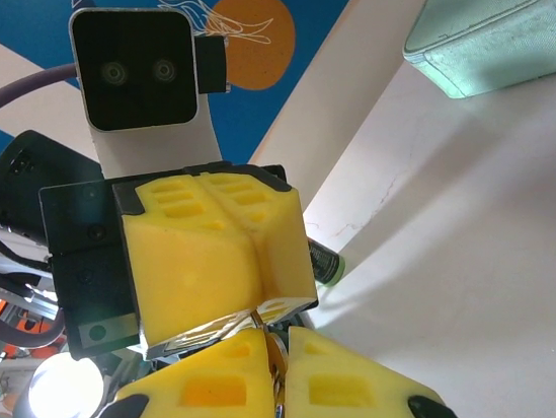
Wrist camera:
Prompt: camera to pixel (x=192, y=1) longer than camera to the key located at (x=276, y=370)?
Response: yep

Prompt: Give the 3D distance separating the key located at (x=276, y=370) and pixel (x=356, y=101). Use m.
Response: approx. 0.734 m

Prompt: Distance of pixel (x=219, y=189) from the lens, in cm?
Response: approx. 12.1 cm

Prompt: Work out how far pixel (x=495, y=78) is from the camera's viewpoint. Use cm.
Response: approx. 43.7 cm

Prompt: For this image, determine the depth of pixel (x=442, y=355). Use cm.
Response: approx. 35.0 cm

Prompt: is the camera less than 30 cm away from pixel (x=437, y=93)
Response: nope

